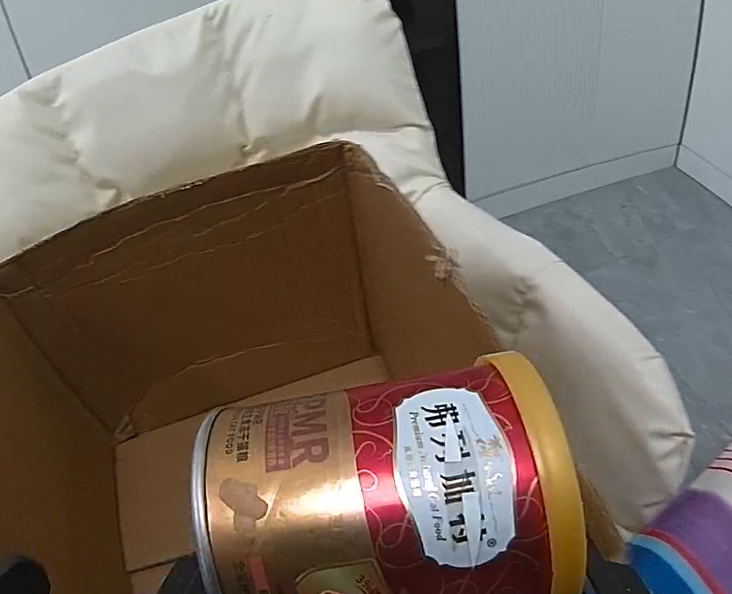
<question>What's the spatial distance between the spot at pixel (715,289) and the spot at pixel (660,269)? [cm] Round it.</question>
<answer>14 cm</answer>
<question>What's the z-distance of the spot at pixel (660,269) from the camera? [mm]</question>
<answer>1104 mm</answer>
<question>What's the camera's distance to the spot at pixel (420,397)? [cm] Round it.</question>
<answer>9 cm</answer>
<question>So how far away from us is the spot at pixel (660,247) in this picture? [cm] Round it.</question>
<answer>116 cm</answer>
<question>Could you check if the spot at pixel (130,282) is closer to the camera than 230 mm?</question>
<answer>no</answer>
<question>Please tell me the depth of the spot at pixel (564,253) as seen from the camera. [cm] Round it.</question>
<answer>118 cm</answer>
